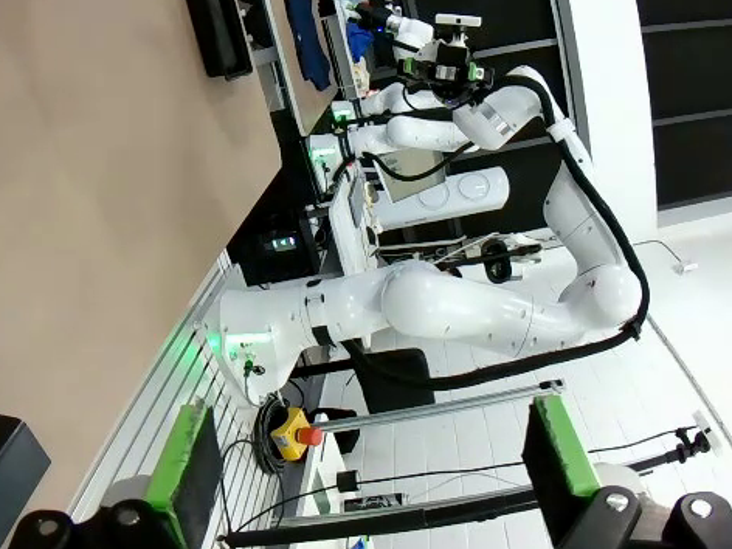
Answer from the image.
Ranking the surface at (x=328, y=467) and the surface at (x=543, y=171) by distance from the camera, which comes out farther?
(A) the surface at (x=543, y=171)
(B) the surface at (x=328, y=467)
A
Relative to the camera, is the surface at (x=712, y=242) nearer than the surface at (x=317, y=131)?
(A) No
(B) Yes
A
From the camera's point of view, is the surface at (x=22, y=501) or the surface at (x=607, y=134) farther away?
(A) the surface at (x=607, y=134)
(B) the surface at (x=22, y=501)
A
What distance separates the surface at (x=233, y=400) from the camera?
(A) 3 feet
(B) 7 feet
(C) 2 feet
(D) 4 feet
A
